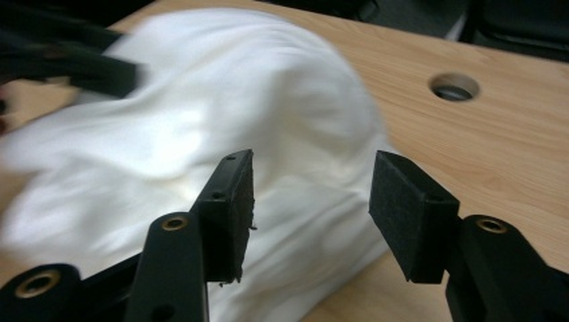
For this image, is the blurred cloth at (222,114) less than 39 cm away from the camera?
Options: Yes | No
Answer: Yes
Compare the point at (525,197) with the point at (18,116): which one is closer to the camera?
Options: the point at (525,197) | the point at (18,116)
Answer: the point at (525,197)
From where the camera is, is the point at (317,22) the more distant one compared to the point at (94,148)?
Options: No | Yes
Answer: Yes
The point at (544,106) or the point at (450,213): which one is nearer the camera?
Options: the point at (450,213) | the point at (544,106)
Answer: the point at (450,213)
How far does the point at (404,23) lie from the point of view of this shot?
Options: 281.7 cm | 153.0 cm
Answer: 153.0 cm
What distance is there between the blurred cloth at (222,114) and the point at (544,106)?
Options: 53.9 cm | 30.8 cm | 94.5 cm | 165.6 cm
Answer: 30.8 cm
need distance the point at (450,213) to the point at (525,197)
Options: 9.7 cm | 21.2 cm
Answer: 21.2 cm
